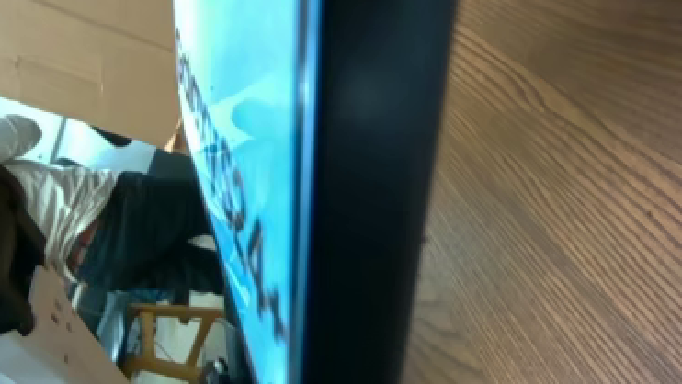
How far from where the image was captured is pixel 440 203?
18.32 inches

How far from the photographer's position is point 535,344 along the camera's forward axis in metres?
0.355

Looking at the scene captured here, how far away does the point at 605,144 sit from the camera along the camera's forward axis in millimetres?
348

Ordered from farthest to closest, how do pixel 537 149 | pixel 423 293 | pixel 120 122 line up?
pixel 120 122 > pixel 423 293 > pixel 537 149

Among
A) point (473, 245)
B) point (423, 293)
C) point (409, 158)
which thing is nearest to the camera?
point (409, 158)

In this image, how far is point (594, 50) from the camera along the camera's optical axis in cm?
37.1

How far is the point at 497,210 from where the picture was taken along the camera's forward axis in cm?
41.0

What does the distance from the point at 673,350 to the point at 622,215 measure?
7.1cm

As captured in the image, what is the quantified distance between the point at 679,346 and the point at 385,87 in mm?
304

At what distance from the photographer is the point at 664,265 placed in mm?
302

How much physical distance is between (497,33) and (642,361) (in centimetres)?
25.2

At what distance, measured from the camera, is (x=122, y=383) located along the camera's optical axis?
0.368 meters

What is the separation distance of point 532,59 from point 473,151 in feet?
0.245

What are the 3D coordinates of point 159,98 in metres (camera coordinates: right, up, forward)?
(-0.273, 0.140, 0.865)

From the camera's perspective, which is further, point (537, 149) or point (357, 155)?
point (537, 149)

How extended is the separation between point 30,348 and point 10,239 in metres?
0.064

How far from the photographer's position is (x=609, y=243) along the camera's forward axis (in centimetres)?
33.0

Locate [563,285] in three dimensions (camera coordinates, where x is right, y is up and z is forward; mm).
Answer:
(122, -52, 349)

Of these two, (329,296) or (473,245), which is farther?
(473,245)

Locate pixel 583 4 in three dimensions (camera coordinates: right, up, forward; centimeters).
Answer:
(15.0, 11.7, 38.7)

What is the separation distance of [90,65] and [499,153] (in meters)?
0.625

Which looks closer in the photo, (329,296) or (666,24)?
(329,296)

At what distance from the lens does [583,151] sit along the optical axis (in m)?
0.361
